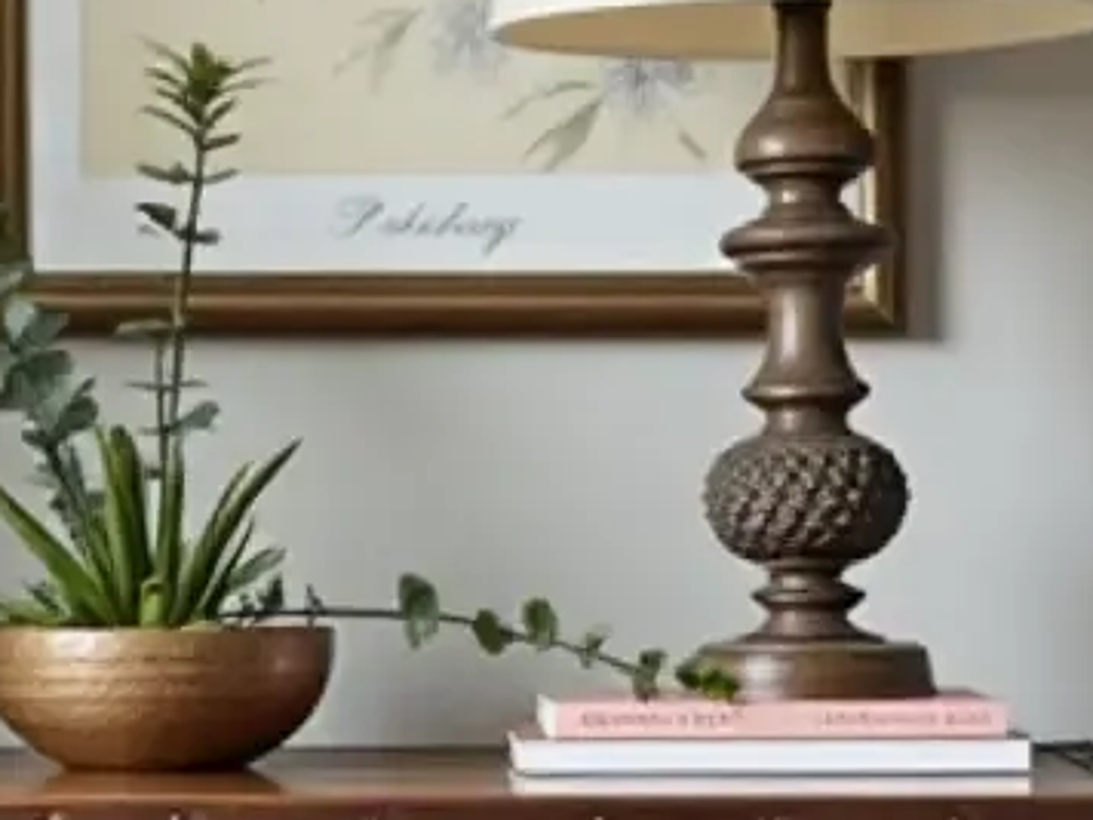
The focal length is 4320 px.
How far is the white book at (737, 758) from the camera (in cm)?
235.7
